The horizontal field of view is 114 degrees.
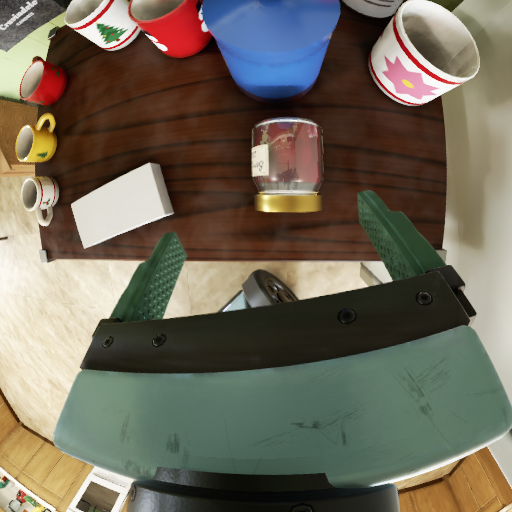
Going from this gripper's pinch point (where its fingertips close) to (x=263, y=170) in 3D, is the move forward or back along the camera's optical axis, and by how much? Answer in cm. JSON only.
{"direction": "forward", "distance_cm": 8.9}

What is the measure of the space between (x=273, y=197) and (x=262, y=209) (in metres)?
0.02

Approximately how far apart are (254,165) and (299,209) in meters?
0.07

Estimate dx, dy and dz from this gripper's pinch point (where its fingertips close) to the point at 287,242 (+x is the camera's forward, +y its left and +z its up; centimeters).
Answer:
(17.1, -3.3, -0.1)

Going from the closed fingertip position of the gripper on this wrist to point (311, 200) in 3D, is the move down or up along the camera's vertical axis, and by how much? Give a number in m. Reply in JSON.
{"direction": "up", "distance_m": 0.036}

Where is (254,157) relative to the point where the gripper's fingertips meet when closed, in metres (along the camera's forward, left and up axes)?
(0.098, 0.008, 0.082)

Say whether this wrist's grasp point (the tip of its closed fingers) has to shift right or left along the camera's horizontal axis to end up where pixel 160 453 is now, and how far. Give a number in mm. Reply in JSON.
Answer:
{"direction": "left", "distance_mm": 25}

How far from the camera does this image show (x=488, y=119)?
9.80 inches

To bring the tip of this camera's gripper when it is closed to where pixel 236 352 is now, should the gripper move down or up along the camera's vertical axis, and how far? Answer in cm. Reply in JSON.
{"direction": "down", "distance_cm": 4.1}

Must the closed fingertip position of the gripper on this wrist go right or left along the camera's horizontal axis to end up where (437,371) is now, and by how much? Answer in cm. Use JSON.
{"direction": "right", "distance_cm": 3.0}

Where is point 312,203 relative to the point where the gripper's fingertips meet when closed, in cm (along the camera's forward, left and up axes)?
(9.3, -4.9, 3.3)

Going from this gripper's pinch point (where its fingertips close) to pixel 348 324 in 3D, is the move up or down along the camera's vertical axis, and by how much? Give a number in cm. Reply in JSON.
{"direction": "down", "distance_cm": 3.4}

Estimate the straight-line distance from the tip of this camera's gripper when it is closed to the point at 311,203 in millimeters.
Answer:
109

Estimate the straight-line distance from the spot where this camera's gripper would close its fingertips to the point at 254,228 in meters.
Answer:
0.17

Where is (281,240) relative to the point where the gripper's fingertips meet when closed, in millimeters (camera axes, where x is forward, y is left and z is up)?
(171, -26, 1)

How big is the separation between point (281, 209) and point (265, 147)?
6.2cm

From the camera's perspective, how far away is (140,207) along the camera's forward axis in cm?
30.0

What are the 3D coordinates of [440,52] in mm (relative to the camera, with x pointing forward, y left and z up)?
(195, -235, 259)

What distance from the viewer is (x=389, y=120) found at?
0.886 ft

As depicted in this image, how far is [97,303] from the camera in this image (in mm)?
1301
